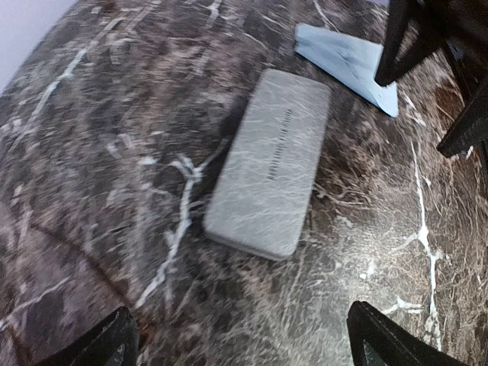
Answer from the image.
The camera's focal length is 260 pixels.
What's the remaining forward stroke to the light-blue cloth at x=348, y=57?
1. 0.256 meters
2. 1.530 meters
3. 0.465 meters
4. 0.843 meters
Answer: 1
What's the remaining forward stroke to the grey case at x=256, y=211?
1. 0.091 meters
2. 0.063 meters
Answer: 1
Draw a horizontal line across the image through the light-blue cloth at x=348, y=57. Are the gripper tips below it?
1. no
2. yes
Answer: 2
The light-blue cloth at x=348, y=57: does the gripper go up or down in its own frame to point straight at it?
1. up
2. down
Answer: 1
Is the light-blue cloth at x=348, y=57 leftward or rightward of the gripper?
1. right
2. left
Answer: 1
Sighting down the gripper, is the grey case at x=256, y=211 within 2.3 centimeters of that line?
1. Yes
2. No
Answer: 1
